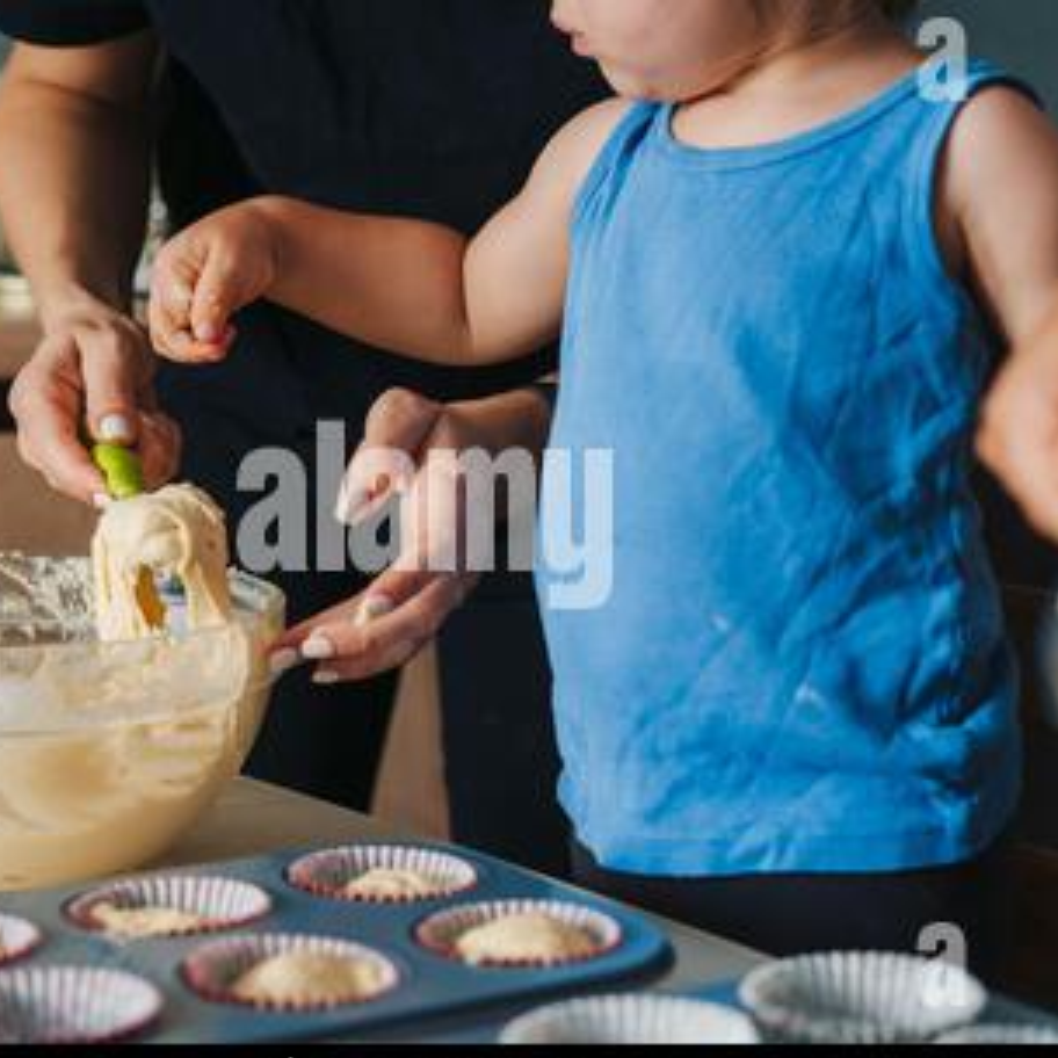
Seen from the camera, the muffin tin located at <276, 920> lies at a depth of 118.1 cm.
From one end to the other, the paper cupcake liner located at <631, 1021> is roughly 7.5 cm.
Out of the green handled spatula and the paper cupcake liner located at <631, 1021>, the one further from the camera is the green handled spatula.
